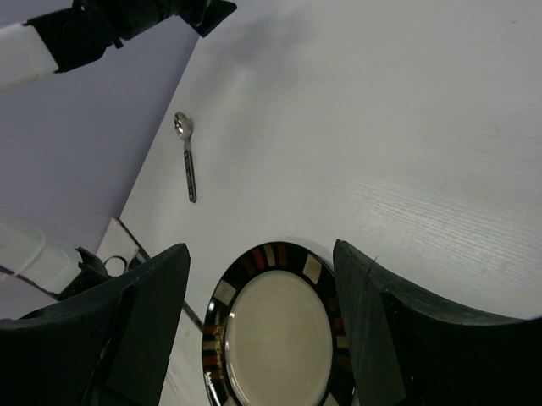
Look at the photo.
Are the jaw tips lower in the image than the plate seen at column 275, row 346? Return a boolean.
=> false
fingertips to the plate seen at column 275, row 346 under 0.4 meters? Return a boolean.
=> true
